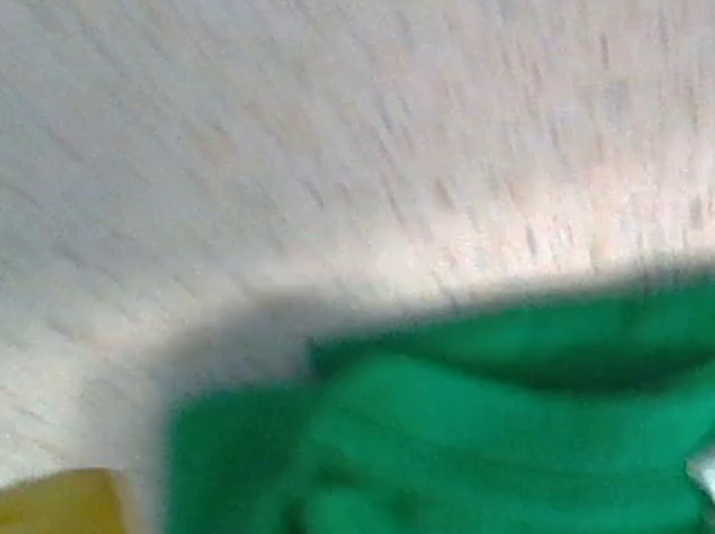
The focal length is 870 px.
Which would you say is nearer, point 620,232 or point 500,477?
point 500,477

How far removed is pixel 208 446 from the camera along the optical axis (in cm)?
18.9

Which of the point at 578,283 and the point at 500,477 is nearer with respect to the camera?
the point at 500,477

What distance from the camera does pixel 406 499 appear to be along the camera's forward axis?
182mm

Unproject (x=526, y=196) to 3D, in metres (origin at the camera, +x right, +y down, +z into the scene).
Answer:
(0.042, -0.017, 0.211)

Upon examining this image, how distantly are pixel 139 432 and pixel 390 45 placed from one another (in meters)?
0.105

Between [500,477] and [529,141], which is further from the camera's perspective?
[529,141]

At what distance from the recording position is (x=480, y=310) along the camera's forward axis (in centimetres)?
20.9

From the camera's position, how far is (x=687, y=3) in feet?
0.711

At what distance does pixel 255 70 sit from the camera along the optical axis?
20.0cm

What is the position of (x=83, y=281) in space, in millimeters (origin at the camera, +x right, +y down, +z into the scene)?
(-59, 3, 195)

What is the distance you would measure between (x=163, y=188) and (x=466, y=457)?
8.9cm

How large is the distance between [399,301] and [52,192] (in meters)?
0.081

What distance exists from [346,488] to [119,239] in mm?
73

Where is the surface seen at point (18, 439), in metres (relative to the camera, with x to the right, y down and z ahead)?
(-0.072, 0.036, 0.194)

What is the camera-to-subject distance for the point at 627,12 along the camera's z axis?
21.4 centimetres

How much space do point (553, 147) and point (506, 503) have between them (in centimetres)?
8.6

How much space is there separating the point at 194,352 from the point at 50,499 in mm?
113

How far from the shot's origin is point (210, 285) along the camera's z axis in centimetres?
19.9

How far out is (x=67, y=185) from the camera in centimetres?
19.4

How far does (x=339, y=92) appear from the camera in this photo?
0.203 m
